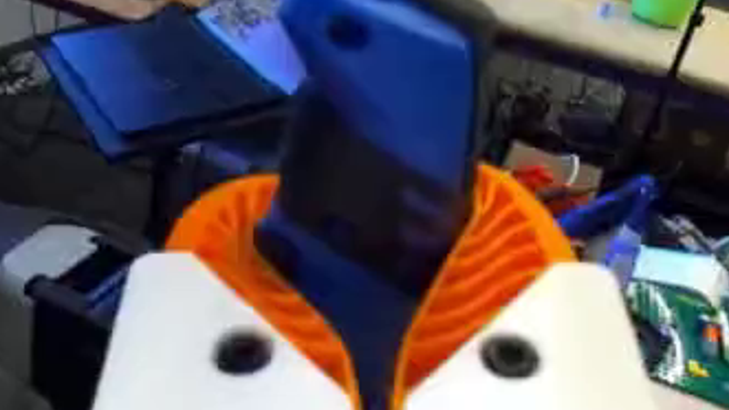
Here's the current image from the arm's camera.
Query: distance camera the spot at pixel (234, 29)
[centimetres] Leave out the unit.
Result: 123.2
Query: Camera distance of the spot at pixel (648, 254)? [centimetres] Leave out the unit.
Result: 97.0
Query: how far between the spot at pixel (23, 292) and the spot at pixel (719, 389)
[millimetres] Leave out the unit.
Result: 621
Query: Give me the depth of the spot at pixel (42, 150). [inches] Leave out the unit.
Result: 101.0
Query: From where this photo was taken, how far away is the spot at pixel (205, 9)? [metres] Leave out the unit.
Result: 1.277
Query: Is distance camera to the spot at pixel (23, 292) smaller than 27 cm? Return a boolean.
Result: false
